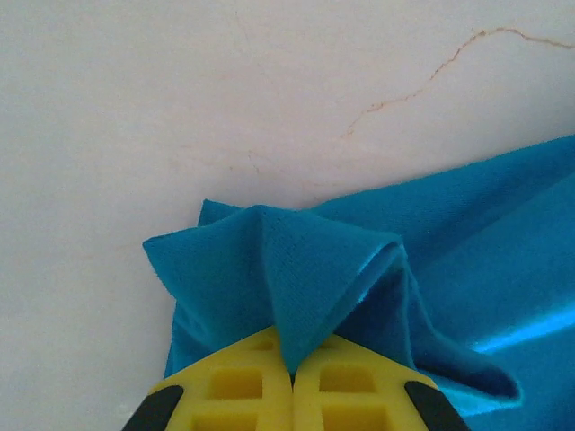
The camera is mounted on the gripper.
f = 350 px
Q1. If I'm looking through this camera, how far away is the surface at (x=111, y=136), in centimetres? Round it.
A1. 11 centimetres

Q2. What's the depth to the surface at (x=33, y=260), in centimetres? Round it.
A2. 11 centimetres

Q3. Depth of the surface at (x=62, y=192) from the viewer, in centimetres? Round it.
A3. 11 centimetres

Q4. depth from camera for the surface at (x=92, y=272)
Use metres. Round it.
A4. 0.11 metres

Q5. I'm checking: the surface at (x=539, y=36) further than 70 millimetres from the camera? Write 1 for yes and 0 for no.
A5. 1

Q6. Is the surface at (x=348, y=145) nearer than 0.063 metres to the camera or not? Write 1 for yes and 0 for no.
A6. 0

